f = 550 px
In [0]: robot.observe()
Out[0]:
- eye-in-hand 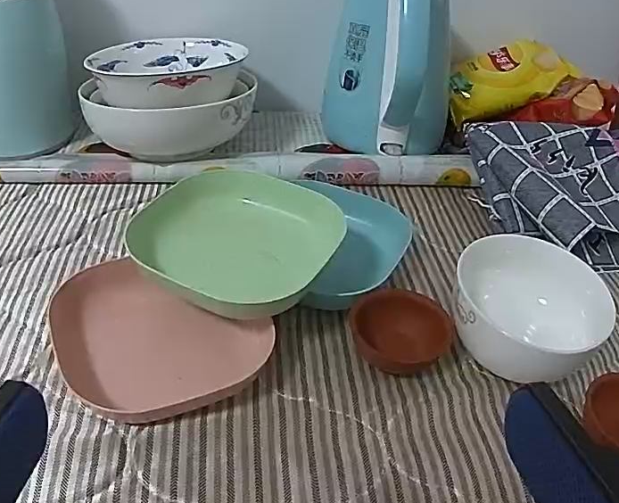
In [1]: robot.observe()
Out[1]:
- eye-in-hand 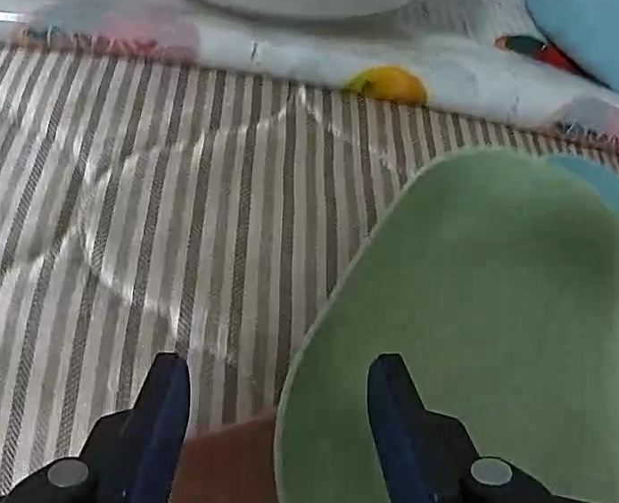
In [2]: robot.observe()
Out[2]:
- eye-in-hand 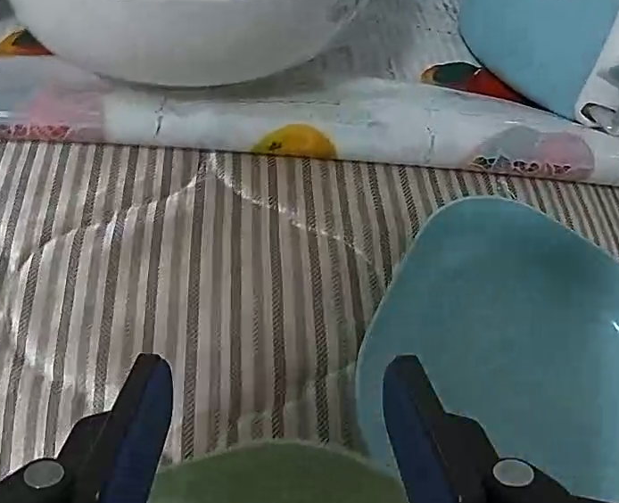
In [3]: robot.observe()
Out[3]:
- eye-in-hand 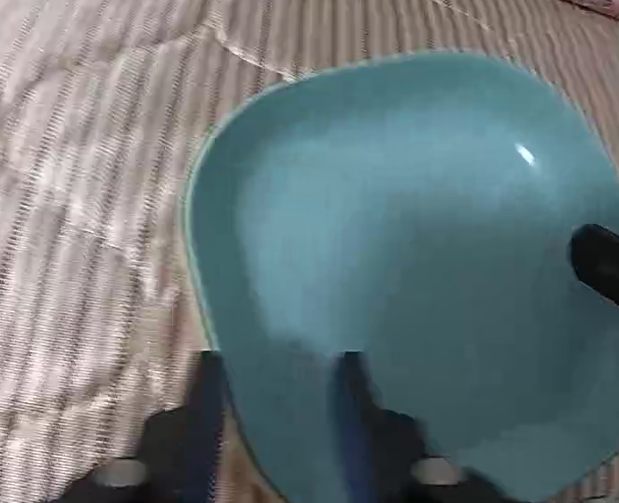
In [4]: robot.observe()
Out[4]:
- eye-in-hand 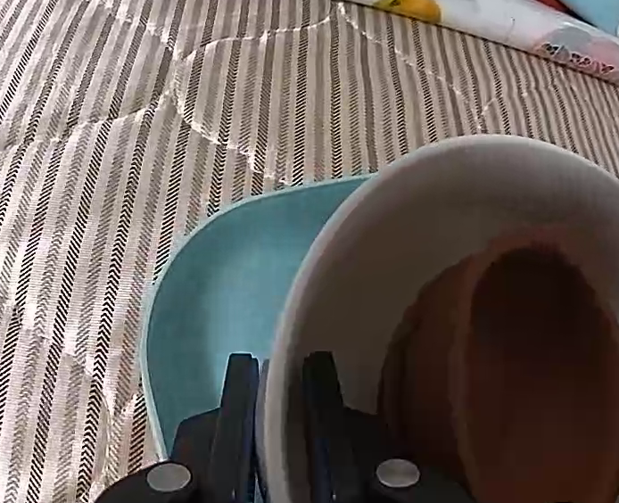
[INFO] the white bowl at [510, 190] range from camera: 125 mm
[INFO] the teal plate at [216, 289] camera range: 157 mm
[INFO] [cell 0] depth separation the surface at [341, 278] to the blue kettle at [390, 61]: 85 mm
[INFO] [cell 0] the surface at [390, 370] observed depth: 351 mm
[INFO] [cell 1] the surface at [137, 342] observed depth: 162 mm
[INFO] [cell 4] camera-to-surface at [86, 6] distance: 231 mm
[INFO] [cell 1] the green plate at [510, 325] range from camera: 164 mm
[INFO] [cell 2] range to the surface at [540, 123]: 267 mm
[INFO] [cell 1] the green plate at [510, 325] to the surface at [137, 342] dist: 116 mm
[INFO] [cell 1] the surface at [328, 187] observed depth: 210 mm
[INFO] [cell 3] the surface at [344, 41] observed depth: 241 mm
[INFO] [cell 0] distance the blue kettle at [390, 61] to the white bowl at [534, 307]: 279 mm
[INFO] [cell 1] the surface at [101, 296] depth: 166 mm
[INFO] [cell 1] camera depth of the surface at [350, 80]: 226 mm
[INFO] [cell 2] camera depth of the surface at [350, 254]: 230 mm
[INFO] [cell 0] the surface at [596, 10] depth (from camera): 665 mm
